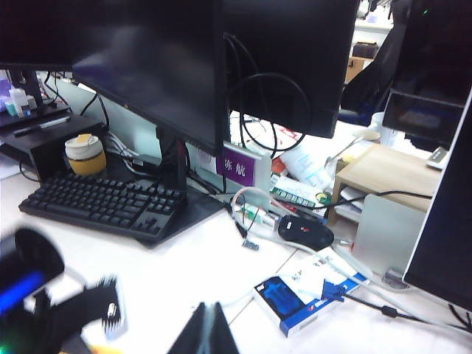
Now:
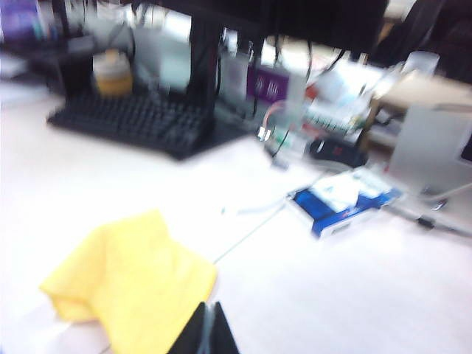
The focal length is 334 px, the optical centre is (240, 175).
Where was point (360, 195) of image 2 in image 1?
[325, 282]
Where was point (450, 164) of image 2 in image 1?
[409, 249]
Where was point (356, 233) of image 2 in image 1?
[323, 326]
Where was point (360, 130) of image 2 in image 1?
[326, 206]
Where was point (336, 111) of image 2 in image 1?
[303, 187]
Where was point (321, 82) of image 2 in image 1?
[287, 156]
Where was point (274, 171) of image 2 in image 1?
[245, 251]
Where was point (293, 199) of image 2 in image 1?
[262, 291]
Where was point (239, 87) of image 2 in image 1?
[209, 164]
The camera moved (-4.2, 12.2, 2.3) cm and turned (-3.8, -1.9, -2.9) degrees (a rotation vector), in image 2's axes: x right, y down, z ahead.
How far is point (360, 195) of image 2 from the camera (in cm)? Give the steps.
Same point in image 1: (325, 282)
Lens distortion: small
With the camera's turn undone = (325, 282) rotated by (3.8, 1.9, 2.9) degrees = (330, 263)
Disparity in y = 263 - 195 = 68 px
Pixels from centre = 263 - 175 = 88 px
Depth = (focal length × move down - pixels from centre × move ahead) / disparity = (334 × 12.2 - 88 × 2.3) / 68 = (4074.8 - 202.4) / 68 = 3872.4 / 68 = 56.9 cm
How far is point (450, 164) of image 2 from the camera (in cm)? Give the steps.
Same point in image 1: (409, 249)
Lens distortion: small
With the camera's turn undone = (409, 249) rotated by (3.8, 1.9, 2.9) degrees = (417, 236)
Disparity in y = 236 - 164 = 72 px
Pixels from centre = 236 - 175 = 61 px
Depth = (focal length × move down - pixels from centre × move ahead) / disparity = (334 × 12.2 - 61 × 2.3) / 72 = (4074.8 - 140.3) / 72 = 3934.5 / 72 = 54.6 cm
